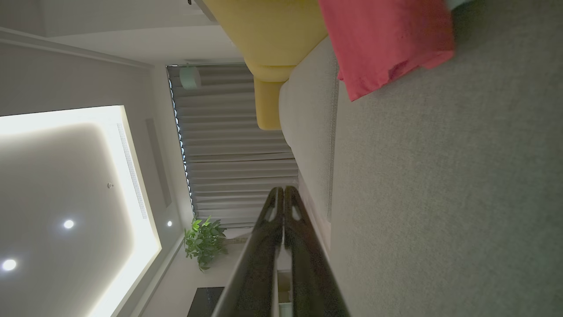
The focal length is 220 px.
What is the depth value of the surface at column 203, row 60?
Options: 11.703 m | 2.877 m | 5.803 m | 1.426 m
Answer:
2.877 m
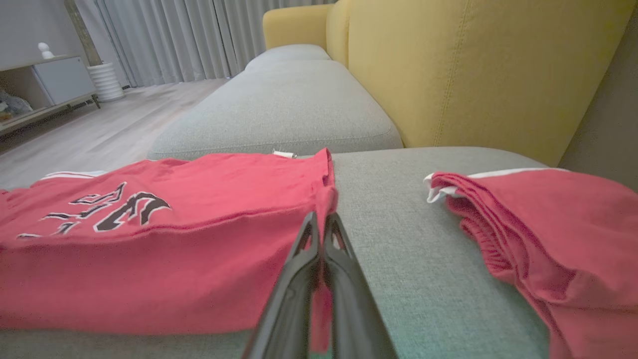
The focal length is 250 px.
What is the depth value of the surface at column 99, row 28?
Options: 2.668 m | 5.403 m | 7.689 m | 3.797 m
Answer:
2.668 m
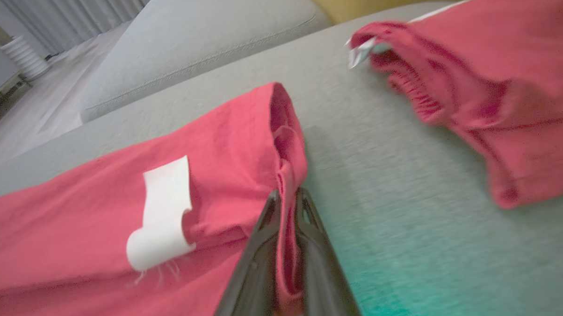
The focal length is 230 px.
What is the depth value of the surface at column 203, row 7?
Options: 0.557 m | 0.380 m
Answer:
0.557 m
